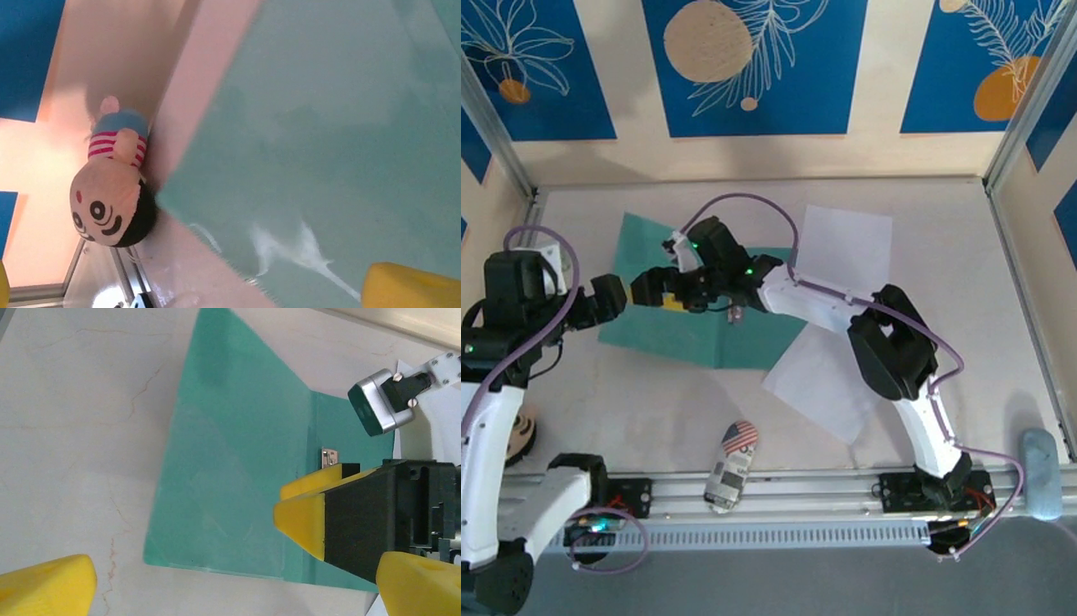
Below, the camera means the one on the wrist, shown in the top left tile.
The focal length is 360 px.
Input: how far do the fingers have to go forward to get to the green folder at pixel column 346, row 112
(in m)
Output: About 0.157 metres
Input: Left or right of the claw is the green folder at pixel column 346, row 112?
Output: Right
